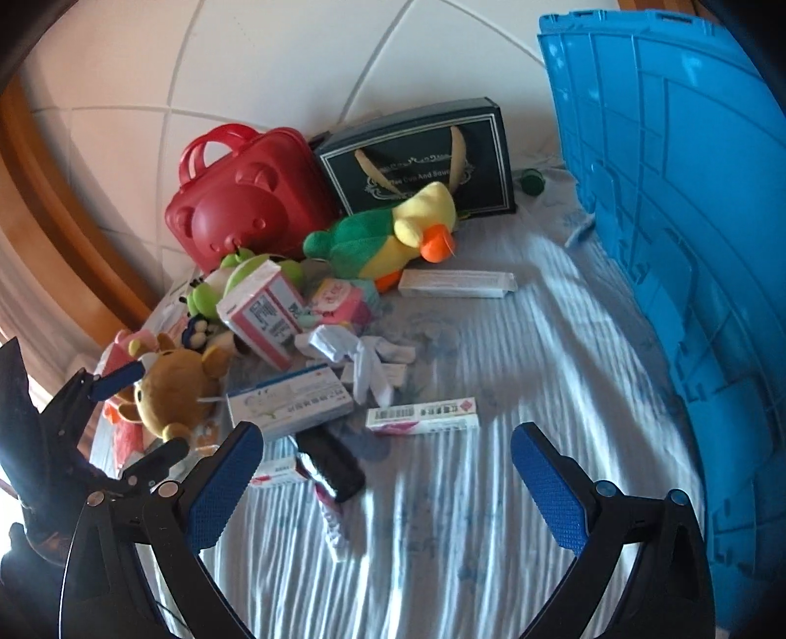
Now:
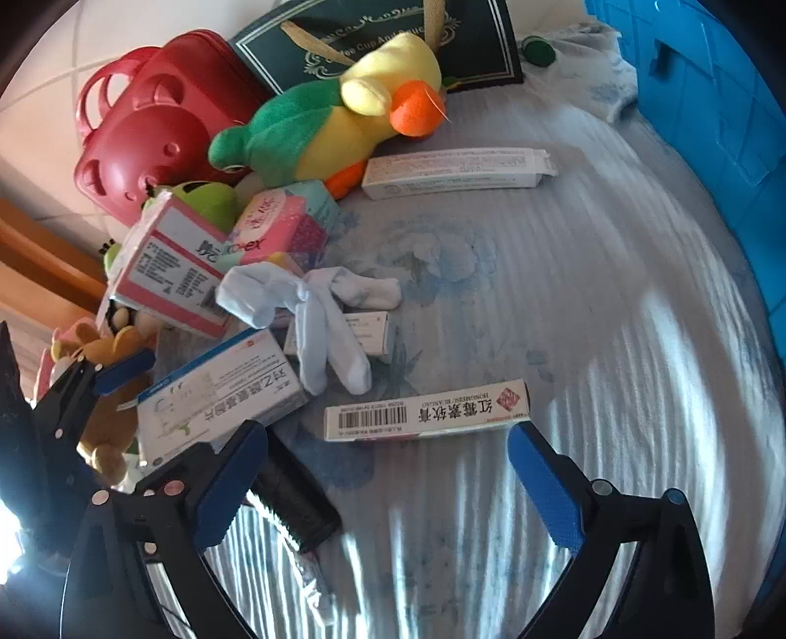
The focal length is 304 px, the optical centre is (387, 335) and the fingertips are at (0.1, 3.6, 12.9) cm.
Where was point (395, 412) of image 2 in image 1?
[407, 411]
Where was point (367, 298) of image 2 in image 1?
[395, 356]
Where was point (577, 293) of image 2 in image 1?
[516, 360]
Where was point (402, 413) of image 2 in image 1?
[411, 411]
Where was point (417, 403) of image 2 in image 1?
[420, 406]
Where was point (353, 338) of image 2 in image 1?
[386, 377]
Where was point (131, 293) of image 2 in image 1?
[243, 324]
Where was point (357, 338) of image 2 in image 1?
[388, 377]
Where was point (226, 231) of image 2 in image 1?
[306, 300]
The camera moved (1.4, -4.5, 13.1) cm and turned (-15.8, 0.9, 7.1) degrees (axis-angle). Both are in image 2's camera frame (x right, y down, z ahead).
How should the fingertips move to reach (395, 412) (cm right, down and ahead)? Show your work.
Same point in image 1: (407, 411)
Lens distortion: small
With the camera's turn undone = (407, 411) rotated by (15.8, -0.9, -7.1) degrees = (406, 323)
Shift in y = 323 - 412 = -89 px
Pixels from centre = 323 - 335 = -12 px
Depth = (focal length × move down - pixels from centre × move ahead) / shift = (304 × (-4.5) - (-12) × 13.1) / (-89) = (-1368 - (-157.2)) / (-89) = -1210.8 / (-89) = 13.6 cm
Right of the camera = (x - centre x) × depth / focal length = (395 - 387) × 13.6 / 304 = 0.4 cm
Down from the camera = (y - centre y) × depth / focal length = (412 - 335) × 13.6 / 304 = 3.4 cm
From the fingertips = (right, down, depth) - fingertips = (0.4, 3.4, 13.6) - (0.1, 3.6, 12.9) = (0.3, -0.2, 0.7) cm
Between the fingers? maybe
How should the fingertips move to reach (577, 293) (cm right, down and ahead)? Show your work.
Same point in image 1: (516, 360)
Lens distortion: too large to triangulate
Depth by eye ≈ 14.5 cm
Right of the camera ≈ 10.7 cm
Down from the camera ≈ -2.4 cm
From the fingertips = (right, down, depth) - fingertips = (10.7, -2.4, 14.5) - (0.1, 3.6, 12.9) = (10.6, -6.0, 1.6) cm
Between the fingers? no
